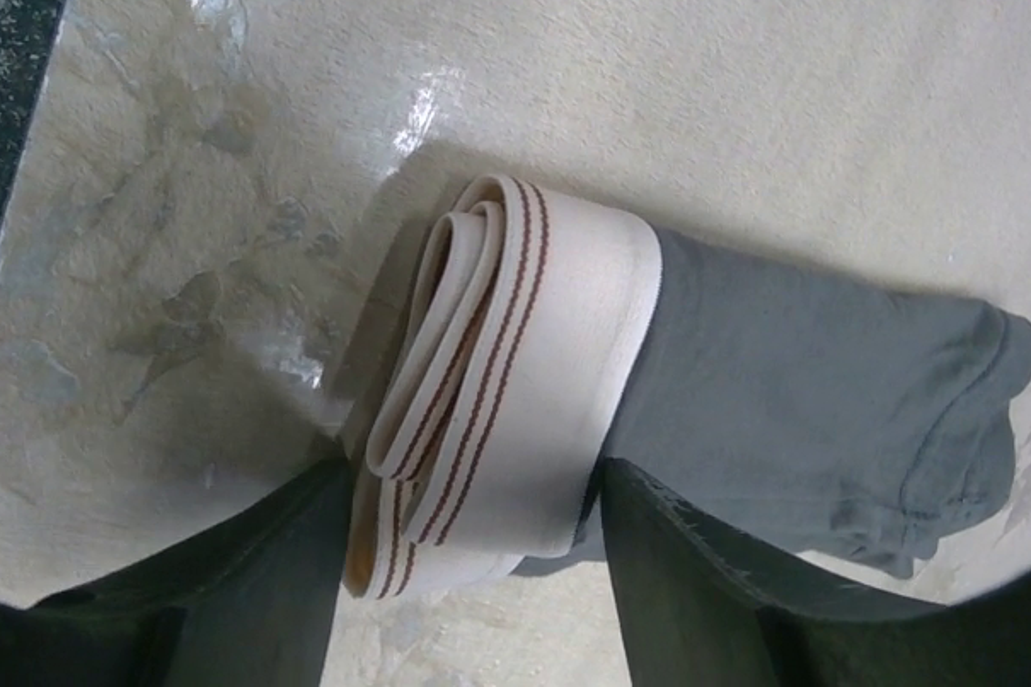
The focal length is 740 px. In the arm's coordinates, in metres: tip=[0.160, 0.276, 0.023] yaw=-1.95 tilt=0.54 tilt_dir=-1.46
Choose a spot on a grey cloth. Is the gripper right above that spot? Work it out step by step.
Grey cloth: at (822, 387)
Spot straight below the gripper: (470, 469)
Offset right in the image ≈ 0.108 m
Offset up in the image ≈ -0.018 m, ignoring height (the point only appears above the landing spot because of the viewpoint)
Image right, in the arm's axes = (cos(yaw), sin(yaw)) = (cos(-1.95), sin(-1.95)) = (-0.370, -0.929)
Image up, in the arm's axes = (-sin(yaw), cos(yaw)) = (0.929, -0.370)
Move = offset right × image right + offset up × image up = 0.108 × (-0.370, -0.929) + (-0.018) × (0.929, -0.370) = (-0.057, -0.094) m
Goal = tip + move = (0.160, 0.276) + (-0.057, -0.094) = (0.103, 0.182) m
Length of the move = √((-0.057)² + (-0.094)²) = 0.110 m
Lined up (within 0.02 m)? 0.110 ≥ 0.02, so no
